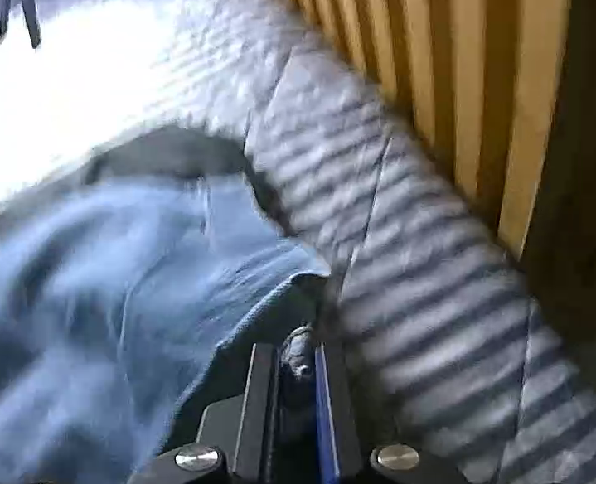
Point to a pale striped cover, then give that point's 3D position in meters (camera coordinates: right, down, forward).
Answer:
(414,280), at (0.066, 0.022, 0.285)

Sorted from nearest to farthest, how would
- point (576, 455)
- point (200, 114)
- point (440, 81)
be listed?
point (576, 455), point (440, 81), point (200, 114)

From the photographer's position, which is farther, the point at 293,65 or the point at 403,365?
the point at 293,65

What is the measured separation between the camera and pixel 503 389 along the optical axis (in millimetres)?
238

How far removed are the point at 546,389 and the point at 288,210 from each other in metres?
0.194

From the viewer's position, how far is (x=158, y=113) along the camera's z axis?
17.25 inches

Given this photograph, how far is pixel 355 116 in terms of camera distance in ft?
1.208

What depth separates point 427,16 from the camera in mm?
267

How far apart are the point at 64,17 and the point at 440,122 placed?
0.595 metres

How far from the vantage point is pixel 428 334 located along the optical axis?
265 millimetres

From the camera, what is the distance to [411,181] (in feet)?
1.059

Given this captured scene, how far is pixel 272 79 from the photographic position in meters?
0.420

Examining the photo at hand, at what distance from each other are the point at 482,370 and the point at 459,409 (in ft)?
0.080

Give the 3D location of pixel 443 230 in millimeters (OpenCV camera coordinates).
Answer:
(87, -6, 298)

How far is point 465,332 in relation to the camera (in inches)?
10.23

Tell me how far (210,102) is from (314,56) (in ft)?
0.324

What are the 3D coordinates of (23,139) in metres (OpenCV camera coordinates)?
(-0.292, -0.106, 0.482)
